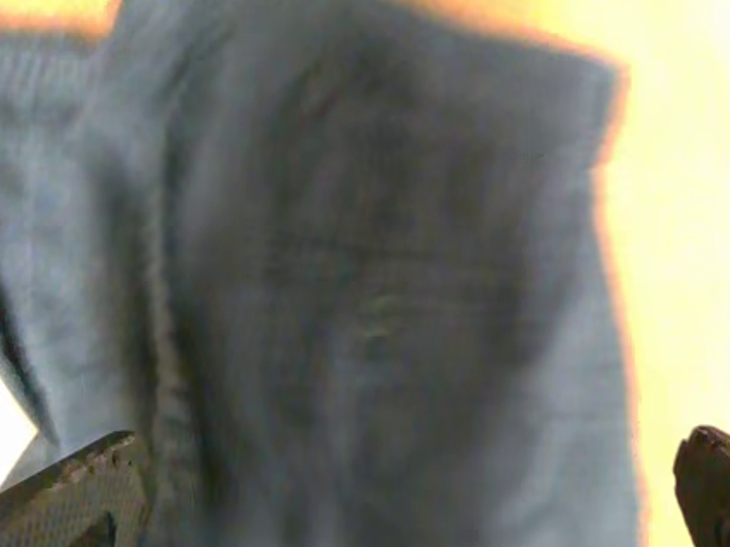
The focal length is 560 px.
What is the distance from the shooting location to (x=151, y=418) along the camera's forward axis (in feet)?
0.65

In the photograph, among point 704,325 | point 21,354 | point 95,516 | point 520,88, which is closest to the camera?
point 95,516

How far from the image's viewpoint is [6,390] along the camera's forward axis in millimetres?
178

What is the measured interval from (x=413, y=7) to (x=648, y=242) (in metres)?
0.19

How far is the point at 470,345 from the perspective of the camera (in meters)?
0.26

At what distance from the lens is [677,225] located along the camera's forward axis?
0.33m

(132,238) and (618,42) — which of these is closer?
(132,238)

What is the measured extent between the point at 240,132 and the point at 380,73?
6.7 cm

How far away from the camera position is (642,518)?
32.3cm

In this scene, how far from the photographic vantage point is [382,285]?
0.24 meters

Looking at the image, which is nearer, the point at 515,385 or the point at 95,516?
the point at 95,516

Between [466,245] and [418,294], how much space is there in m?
0.03

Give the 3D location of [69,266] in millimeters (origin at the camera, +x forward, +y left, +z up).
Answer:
(186, 93, 2)

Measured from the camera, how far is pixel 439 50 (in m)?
0.25

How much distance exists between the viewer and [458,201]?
25.6 centimetres

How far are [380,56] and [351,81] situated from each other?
0.02 m

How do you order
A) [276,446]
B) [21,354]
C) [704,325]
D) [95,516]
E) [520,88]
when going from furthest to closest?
1. [704,325]
2. [520,88]
3. [276,446]
4. [21,354]
5. [95,516]

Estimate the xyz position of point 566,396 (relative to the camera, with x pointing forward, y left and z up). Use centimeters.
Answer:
(29.1, -10.8, -6.5)

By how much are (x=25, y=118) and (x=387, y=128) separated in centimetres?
12.9

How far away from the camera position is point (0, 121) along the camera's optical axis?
0.18 m

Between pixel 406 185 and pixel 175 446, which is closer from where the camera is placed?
pixel 175 446

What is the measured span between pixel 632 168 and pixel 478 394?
6.46 inches

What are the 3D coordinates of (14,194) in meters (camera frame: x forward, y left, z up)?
(0.180, 0.106, 0.024)
